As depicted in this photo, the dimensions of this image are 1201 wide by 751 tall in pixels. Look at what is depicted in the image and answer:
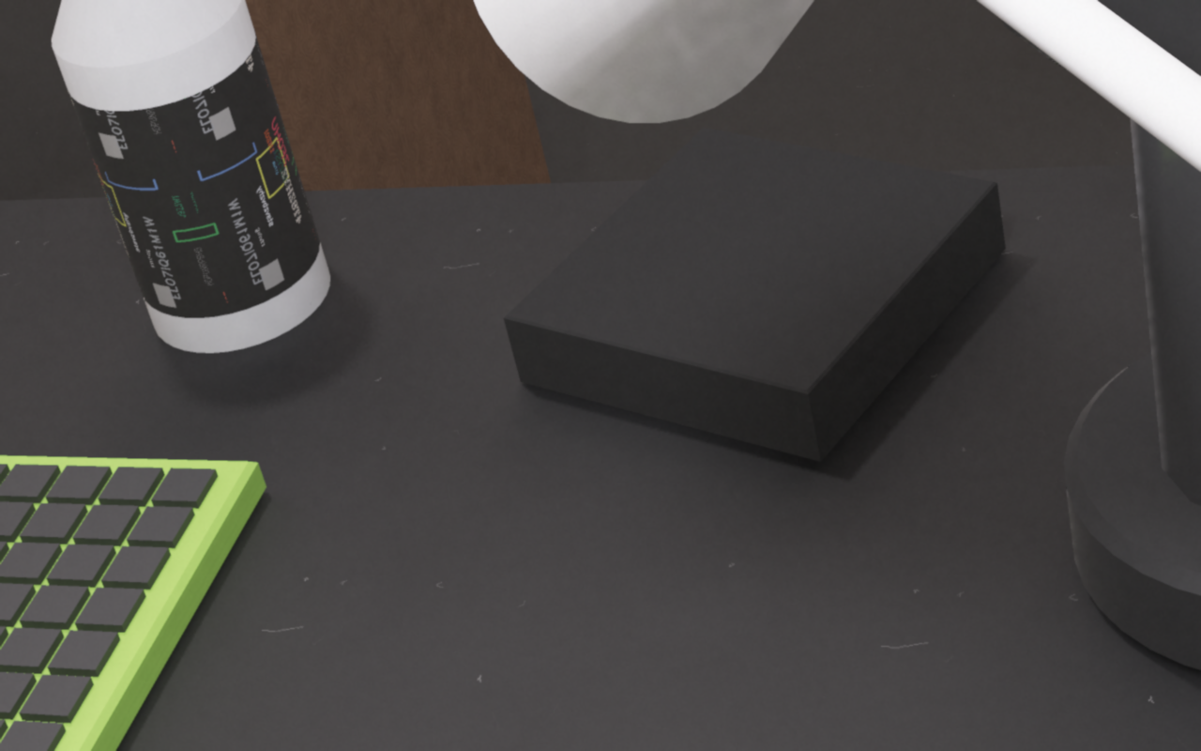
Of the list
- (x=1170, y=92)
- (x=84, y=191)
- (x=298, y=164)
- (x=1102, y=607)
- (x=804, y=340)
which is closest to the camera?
(x=1170, y=92)

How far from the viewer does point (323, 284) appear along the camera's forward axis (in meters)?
0.93

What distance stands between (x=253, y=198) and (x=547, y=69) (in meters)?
0.35

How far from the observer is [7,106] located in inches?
125.87

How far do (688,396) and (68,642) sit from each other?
203 millimetres

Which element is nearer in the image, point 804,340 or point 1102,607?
point 1102,607

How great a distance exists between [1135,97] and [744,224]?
0.45m

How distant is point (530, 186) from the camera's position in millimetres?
960

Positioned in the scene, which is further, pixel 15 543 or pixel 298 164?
pixel 298 164

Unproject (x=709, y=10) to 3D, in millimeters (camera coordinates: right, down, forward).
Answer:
(21, -71, 505)

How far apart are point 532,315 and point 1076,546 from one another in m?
0.21

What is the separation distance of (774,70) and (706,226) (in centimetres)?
206.3

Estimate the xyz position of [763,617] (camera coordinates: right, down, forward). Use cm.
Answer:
(4.6, 6.9, 74.4)

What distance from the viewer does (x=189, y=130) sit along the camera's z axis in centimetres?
86.0

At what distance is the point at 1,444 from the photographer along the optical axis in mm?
891

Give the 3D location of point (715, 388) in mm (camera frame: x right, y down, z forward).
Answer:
(35, 4, 803)

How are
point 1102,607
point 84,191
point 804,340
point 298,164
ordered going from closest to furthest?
point 1102,607 → point 804,340 → point 298,164 → point 84,191

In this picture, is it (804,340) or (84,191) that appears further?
(84,191)

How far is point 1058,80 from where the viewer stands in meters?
2.77

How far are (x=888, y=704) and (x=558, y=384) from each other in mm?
190

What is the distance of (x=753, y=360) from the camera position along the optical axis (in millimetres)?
797

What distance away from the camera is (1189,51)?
583 mm

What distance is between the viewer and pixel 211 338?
90.8cm
